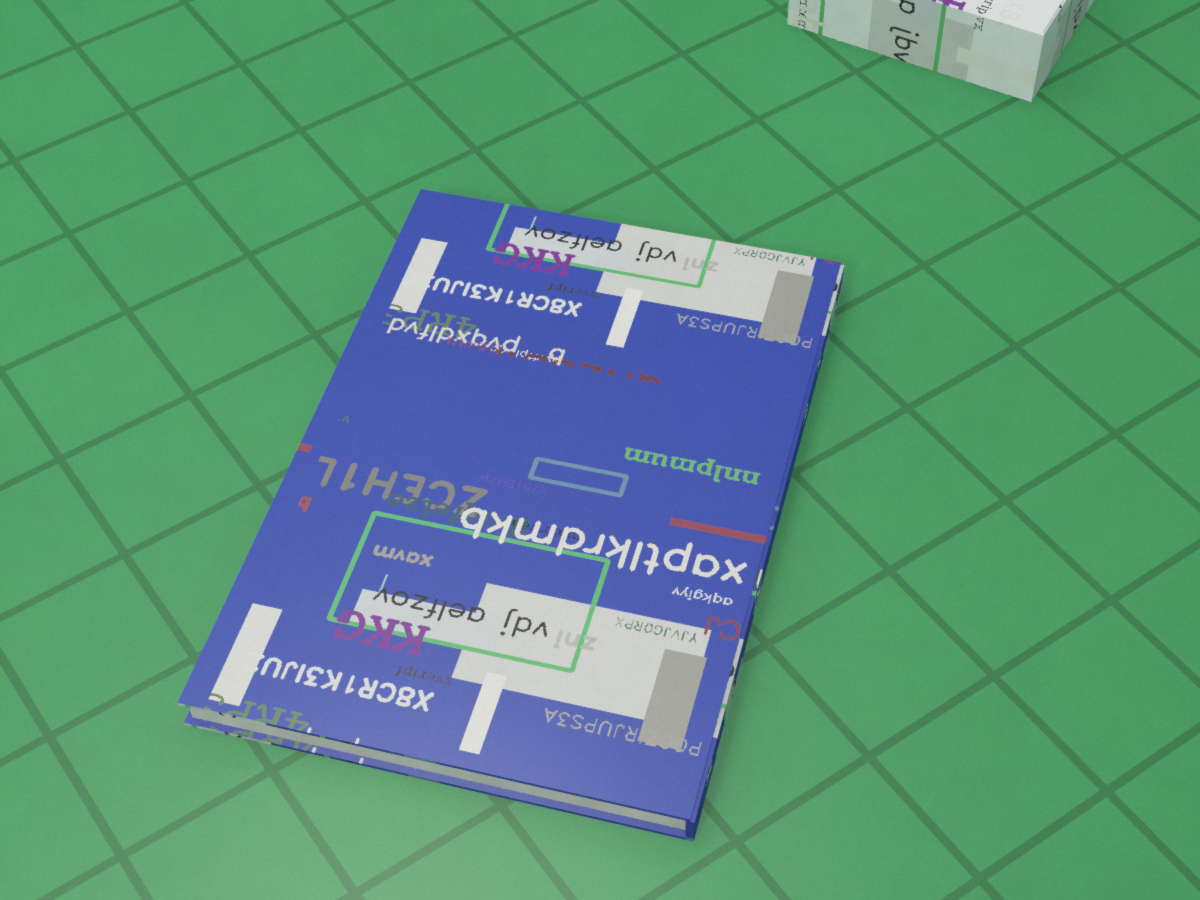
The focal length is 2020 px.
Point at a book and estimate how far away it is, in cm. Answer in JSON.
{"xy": [530, 514], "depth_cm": 52.3}
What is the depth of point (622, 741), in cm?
47.8
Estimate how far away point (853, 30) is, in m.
0.653
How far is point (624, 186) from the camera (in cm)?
61.7
